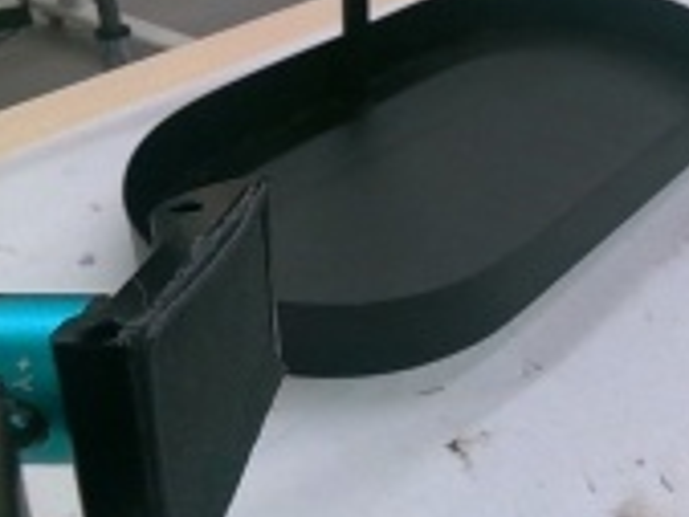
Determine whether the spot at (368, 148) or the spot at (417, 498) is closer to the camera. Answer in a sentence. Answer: I'd say the spot at (417, 498).
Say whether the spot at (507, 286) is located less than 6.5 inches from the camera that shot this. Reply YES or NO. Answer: NO
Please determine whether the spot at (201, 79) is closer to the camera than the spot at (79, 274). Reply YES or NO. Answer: NO
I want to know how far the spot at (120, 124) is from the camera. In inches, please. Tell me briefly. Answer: Maybe 16.4 inches.
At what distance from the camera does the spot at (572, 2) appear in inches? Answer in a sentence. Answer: I'd say 17.7 inches.
